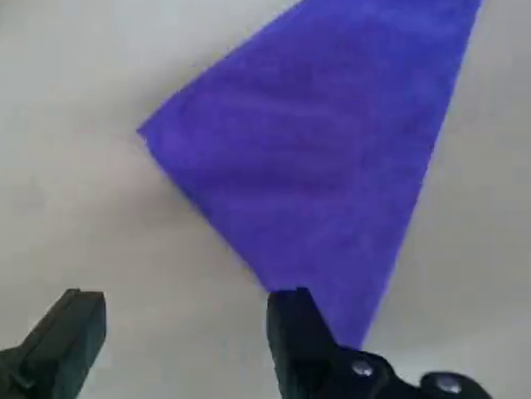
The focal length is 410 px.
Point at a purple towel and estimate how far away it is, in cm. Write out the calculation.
Position in the image: (298, 143)
Endpoints: (223, 60), (436, 135)
Span in pixels = √((436 - 223)² + (135 - 60)²) = 226 px
Physical span ≈ 15.7 cm
Depth = focal length × physical span / span in pixels = 410 × 15.7 / 226 = 28.5 cm
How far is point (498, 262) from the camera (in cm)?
31.2
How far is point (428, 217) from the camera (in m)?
0.300
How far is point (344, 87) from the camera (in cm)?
26.9
